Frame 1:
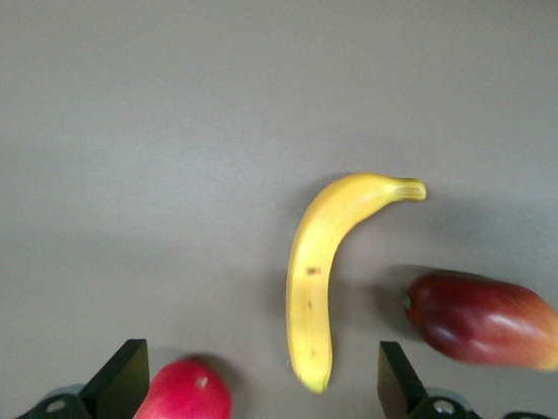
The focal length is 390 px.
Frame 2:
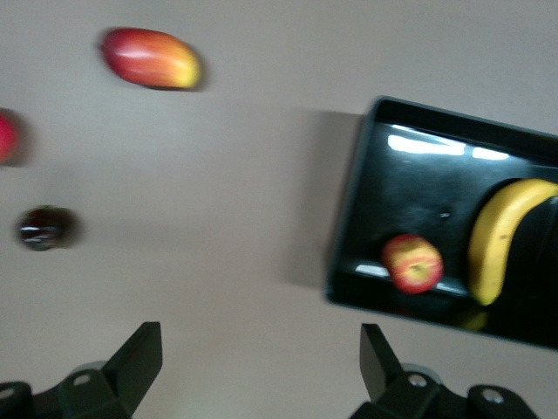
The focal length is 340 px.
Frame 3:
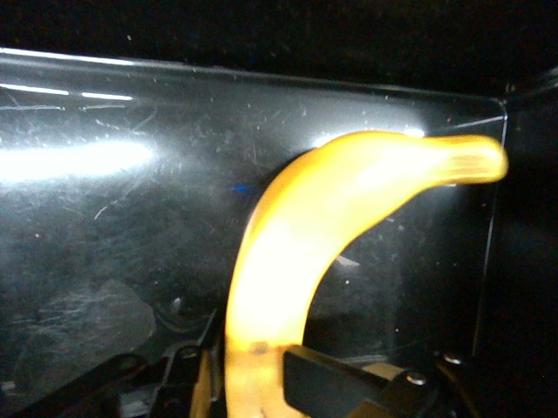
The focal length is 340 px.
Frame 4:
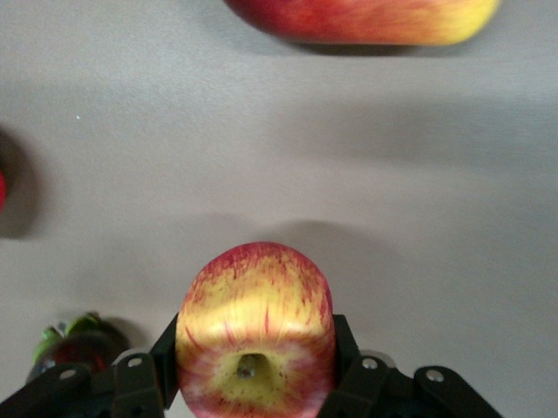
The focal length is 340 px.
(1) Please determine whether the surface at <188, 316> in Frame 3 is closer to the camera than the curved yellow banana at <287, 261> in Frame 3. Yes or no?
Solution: no
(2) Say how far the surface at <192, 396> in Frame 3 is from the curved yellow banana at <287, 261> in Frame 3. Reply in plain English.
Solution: Close to 0.055 m.
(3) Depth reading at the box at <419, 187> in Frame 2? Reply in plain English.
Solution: That's 0.471 m.
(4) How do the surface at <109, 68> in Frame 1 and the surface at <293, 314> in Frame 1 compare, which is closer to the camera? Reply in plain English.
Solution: The surface at <293, 314> in Frame 1, I think.
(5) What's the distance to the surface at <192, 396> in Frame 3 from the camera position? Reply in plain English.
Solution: 0.088 m, roughly.
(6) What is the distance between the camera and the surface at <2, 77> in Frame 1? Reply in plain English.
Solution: The camera is 0.360 m from the surface at <2, 77> in Frame 1.
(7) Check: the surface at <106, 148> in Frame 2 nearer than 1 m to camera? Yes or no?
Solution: yes
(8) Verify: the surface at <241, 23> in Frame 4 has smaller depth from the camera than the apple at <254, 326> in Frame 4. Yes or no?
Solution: no
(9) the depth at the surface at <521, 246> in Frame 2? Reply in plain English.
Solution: Somewhere near 0.483 m.
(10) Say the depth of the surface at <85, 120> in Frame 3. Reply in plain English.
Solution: Somewhere near 0.145 m.
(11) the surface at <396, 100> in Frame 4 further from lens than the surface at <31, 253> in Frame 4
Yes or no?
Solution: no
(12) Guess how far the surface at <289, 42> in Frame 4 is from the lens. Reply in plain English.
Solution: Somewhere near 0.171 m.
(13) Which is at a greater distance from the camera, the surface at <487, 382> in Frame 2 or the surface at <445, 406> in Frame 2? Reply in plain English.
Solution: Probably the surface at <487, 382> in Frame 2.
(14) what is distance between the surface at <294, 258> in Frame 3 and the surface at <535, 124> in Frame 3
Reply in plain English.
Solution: Roughly 0.122 m.
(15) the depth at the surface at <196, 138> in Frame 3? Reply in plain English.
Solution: The surface at <196, 138> in Frame 3 sits about 0.150 m away.
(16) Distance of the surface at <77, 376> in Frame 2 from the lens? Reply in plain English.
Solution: The camera is 0.104 m from the surface at <77, 376> in Frame 2.
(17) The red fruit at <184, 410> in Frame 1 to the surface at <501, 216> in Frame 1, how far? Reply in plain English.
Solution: Looks like 0.294 m.
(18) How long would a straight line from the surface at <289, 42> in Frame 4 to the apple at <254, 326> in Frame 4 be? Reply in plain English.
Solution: Around 0.138 m, point to point.
